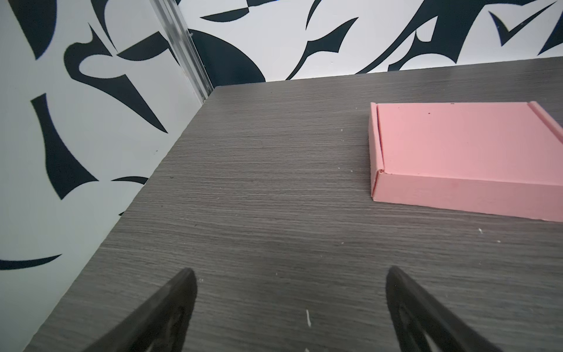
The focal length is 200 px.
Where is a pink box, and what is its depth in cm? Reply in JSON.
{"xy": [470, 157], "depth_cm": 17.0}
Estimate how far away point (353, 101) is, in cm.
32.6
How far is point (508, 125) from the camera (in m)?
0.18
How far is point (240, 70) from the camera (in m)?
0.46
